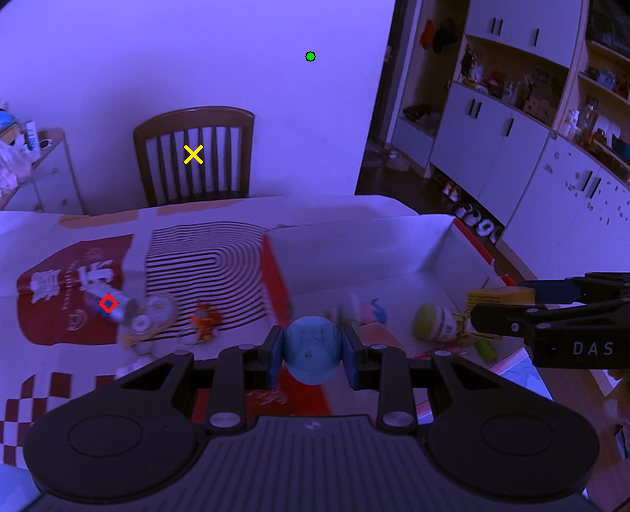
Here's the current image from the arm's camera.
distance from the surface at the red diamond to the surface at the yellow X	89.6 centimetres
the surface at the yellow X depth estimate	102.4 centimetres
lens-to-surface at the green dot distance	90.5 centimetres
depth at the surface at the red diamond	29.2 centimetres
